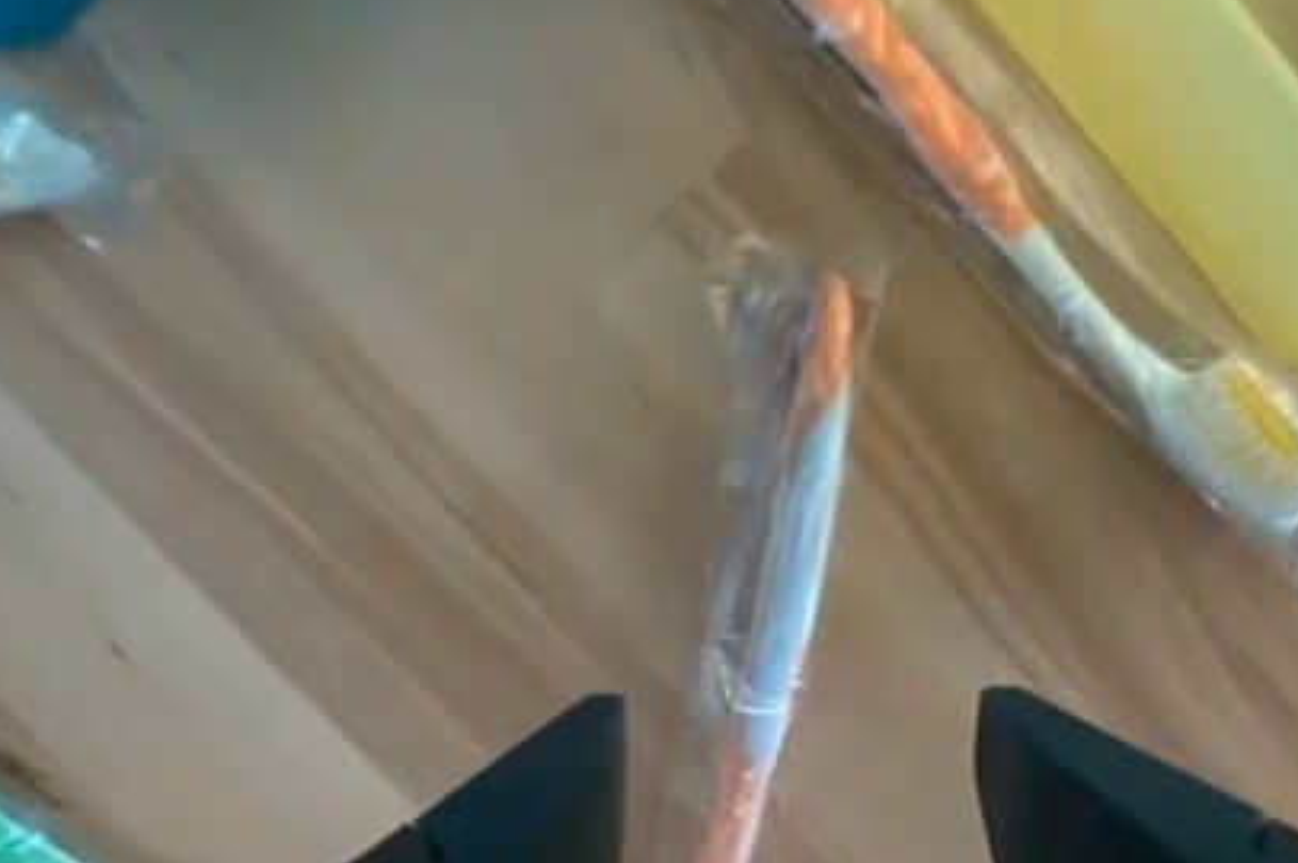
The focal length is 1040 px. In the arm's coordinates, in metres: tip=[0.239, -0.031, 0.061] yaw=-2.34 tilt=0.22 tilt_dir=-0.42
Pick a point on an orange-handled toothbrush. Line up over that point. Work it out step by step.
Orange-handled toothbrush: at (768, 522)
Spot straight below the gripper: (814, 600)
Gap right in the image ≈ -0.008 m
Gap up in the image ≈ 0.013 m
Image right, in the arm's axes = (cos(yaw), sin(yaw)) = (cos(-2.34), sin(-2.34)) = (-0.696, -0.718)
Image up, in the arm's axes = (-sin(yaw), cos(yaw)) = (0.718, -0.696)
Move = gap right · image right + gap up · image up = -0.008 · (-0.696, -0.718) + 0.013 · (0.718, -0.696) = (0.015, -0.003) m
Goal = tip + move = (0.239, -0.031) + (0.015, -0.003) = (0.254, -0.034) m
Length of the move = √(0.015² + (-0.003)²) = 0.015 m
Lined up before the move (within 0.02 m)? 0.015 < 0.02, so yes
